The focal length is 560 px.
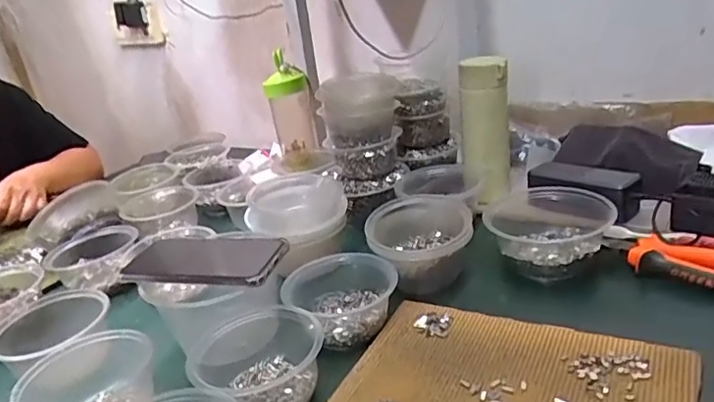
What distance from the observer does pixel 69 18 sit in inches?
57.13

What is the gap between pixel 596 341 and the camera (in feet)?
1.562

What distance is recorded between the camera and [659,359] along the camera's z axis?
44.6 cm

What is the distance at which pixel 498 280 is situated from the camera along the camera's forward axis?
63.5 cm

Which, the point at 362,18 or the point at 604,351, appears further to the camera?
the point at 362,18

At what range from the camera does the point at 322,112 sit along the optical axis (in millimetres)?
761

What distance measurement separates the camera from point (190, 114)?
1.372 meters

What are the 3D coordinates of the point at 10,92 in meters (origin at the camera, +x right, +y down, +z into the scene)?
(-0.645, -0.202, 1.037)

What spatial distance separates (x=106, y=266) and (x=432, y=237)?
439 mm

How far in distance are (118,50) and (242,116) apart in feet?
1.274

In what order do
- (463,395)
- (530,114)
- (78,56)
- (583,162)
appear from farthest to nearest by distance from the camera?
(78,56)
(530,114)
(583,162)
(463,395)

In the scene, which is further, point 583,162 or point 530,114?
point 530,114

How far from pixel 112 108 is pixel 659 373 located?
1486 millimetres

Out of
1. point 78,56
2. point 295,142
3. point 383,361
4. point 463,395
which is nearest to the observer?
point 463,395

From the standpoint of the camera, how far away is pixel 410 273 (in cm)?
58.7

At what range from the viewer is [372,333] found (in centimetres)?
54.4

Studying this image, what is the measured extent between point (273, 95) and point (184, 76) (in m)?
0.498

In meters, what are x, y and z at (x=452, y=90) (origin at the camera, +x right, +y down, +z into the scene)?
(0.143, -0.165, 0.832)

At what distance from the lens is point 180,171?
940 mm

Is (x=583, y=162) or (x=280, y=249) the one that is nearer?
(x=280, y=249)

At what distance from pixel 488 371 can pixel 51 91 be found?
1623 millimetres

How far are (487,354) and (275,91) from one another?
582 millimetres

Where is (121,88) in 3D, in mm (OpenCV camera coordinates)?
(-624, -297, 1475)
